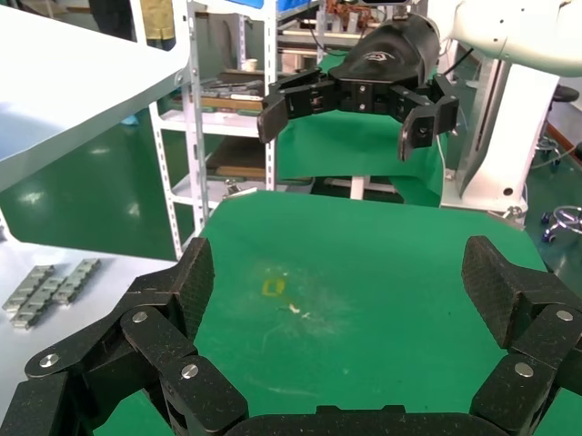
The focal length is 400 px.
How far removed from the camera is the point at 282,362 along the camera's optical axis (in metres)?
0.481

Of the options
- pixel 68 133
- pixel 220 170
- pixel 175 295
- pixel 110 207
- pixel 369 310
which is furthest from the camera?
pixel 110 207

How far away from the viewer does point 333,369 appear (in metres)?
0.476

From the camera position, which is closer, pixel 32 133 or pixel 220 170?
pixel 32 133

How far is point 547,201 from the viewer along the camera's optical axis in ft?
7.967

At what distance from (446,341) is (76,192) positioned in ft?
7.791

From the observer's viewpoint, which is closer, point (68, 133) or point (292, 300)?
point (68, 133)

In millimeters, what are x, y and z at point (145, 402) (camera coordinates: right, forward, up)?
(-160, 436, -203)

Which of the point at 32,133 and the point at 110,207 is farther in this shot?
the point at 110,207

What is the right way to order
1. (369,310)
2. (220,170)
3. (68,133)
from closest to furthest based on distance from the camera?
(68,133) → (369,310) → (220,170)

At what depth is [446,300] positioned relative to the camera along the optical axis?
57.8cm

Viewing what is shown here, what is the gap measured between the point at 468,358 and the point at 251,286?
0.312m

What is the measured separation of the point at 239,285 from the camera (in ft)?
1.934

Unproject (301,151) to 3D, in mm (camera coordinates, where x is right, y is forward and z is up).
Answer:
(39, 1415, 238)

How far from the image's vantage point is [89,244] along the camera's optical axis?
1975 millimetres

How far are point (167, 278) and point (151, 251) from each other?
193.5 centimetres

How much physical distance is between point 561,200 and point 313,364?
2.620 meters

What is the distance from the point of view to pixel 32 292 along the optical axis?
0.699 m

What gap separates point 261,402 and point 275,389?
2.2 cm

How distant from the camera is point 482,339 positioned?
1.701 feet

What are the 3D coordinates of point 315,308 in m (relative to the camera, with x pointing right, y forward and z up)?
(0.035, 0.557, -0.128)

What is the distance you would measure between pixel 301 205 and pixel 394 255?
21.4cm

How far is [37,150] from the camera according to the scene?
0.334 meters
